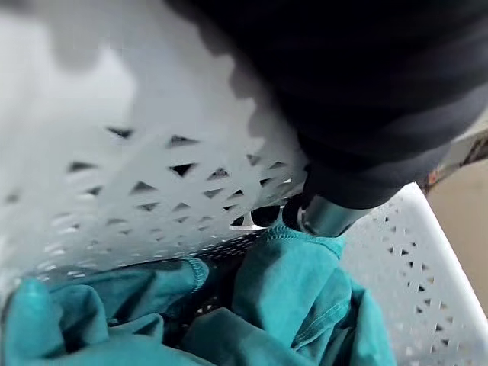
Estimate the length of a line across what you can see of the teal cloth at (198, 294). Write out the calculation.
Real size ~ 19.1 cm
Opposite edges: (14, 294), (369, 294)
Size in pixels = 369 - 14 = 355 px
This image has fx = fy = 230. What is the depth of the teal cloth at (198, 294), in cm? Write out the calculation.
Distance = focal length * real size / size in pixels = 230 * 19.1 / 355 = 12.4 cm
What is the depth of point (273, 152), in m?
0.06
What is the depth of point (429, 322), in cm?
17.9
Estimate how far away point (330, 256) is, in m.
0.14
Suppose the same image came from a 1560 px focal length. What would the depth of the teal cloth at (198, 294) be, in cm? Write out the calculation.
Distance = focal length * real size / size in pixels = 1560 * 19.1 / 355 = 83.9 cm
